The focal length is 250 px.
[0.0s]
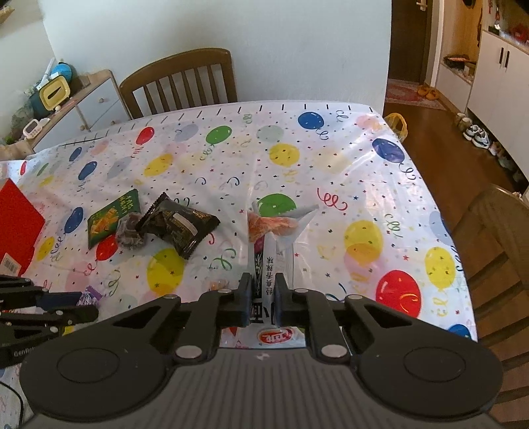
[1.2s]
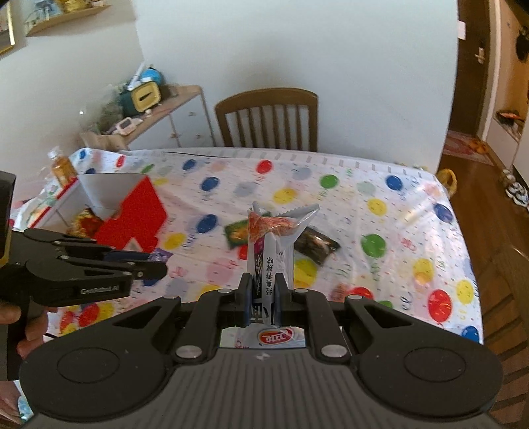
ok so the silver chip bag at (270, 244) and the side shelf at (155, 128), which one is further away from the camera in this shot The side shelf
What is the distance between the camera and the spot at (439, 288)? Approx. 11.3 inches
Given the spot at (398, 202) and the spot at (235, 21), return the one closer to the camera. The spot at (398, 202)
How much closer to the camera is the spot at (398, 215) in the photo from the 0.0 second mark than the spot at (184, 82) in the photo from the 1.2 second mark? 37.3 inches
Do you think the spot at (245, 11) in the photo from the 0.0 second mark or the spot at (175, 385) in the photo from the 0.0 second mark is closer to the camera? The spot at (175, 385) in the photo from the 0.0 second mark
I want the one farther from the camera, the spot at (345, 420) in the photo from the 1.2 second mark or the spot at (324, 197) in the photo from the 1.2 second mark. The spot at (324, 197) in the photo from the 1.2 second mark
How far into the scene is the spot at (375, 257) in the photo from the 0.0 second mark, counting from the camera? Approx. 8.0 inches
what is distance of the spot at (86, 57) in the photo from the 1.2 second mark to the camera Approx. 29.5 inches
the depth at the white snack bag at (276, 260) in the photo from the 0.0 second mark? Approx. 5.3 inches
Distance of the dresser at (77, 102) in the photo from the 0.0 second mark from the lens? Approx. 28.4 inches
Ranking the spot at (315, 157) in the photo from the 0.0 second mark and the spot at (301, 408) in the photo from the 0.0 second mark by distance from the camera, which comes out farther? The spot at (315, 157) in the photo from the 0.0 second mark
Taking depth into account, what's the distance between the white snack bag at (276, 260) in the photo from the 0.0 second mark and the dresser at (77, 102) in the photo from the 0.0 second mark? Approx. 43.0 inches
